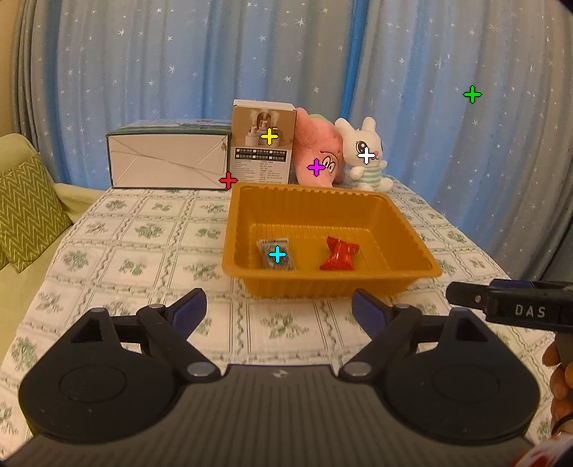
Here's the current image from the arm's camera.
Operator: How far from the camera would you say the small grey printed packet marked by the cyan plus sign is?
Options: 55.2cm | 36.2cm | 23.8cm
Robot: 36.2cm
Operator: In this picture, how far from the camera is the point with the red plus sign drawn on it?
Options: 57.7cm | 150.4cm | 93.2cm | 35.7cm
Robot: 57.7cm
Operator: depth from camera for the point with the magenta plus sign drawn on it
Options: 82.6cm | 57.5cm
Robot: 57.5cm
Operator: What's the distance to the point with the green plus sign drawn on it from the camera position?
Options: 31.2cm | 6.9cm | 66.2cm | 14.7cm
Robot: 66.2cm
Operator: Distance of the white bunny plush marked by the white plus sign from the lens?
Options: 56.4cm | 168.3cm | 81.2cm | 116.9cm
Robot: 56.4cm
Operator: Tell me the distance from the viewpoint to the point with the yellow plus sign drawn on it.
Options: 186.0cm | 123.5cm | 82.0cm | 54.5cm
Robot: 54.5cm
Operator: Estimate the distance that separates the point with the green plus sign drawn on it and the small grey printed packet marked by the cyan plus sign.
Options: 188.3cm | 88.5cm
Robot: 88.5cm
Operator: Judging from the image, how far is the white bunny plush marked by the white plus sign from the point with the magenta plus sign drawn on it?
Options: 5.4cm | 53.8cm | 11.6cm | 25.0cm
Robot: 11.6cm
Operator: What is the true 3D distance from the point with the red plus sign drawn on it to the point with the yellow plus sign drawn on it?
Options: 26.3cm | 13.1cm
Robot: 13.1cm
